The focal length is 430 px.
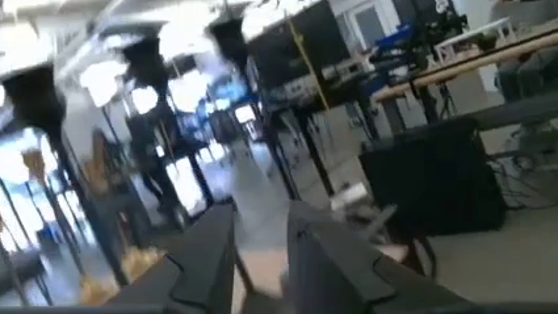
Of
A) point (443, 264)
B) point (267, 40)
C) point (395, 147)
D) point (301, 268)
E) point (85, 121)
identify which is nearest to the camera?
point (301, 268)

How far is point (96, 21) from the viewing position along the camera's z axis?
4107 millimetres

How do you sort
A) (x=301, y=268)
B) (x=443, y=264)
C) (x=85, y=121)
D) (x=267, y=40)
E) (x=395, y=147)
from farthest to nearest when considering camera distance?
1. (x=85, y=121)
2. (x=267, y=40)
3. (x=395, y=147)
4. (x=443, y=264)
5. (x=301, y=268)

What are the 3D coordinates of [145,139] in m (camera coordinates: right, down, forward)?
(-1.450, -0.185, 4.442)

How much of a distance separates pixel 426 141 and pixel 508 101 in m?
0.490

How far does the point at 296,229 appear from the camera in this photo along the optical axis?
0.100 meters

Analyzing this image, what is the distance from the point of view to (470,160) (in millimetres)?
2296

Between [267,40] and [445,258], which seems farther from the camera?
[267,40]

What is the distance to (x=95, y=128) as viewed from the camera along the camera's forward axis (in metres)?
4.334

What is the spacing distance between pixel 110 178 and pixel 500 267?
3.639 metres

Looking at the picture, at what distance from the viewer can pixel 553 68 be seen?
96.59 inches

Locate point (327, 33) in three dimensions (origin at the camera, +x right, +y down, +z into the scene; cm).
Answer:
(29.0, -76.5, 266.8)

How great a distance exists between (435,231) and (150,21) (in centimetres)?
355.2

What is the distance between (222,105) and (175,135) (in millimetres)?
613

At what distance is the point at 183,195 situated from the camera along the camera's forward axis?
4.530 metres

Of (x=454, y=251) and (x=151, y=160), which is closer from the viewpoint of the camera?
(x=454, y=251)

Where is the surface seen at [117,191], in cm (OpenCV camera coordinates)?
(-173.3, 36.6, 437.9)

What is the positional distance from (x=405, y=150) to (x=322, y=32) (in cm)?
88.2

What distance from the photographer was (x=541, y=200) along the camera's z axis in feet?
7.963

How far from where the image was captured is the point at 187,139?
453.4 cm

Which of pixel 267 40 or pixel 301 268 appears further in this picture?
pixel 267 40

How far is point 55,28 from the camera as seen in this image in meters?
4.168

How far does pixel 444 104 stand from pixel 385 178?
94.0cm
